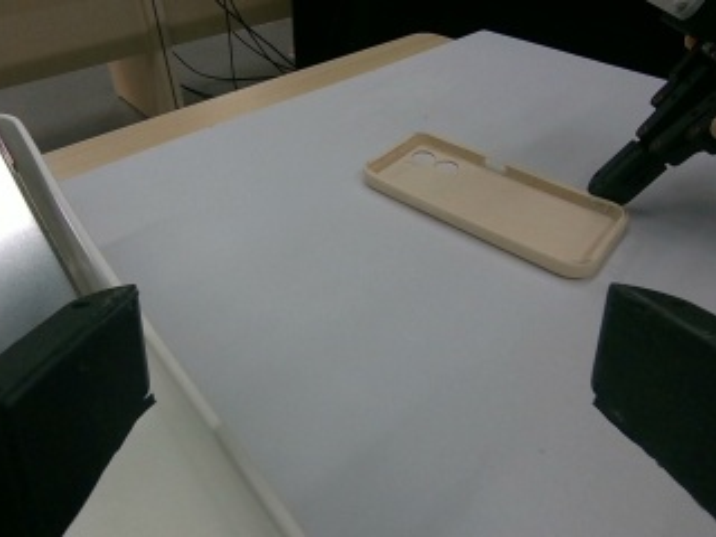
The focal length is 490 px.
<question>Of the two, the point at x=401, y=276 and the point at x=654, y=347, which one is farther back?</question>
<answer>The point at x=401, y=276.</answer>
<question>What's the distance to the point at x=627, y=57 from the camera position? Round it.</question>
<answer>40 in.</answer>
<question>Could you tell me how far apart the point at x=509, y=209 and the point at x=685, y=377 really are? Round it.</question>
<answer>11 in.</answer>
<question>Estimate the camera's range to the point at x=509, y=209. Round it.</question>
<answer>13 in.</answer>
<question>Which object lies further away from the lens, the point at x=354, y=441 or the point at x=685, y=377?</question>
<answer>The point at x=354, y=441.</answer>
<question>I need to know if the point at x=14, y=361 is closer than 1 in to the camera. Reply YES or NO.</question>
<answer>NO.</answer>
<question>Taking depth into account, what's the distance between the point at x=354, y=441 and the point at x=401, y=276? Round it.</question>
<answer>4 in.</answer>
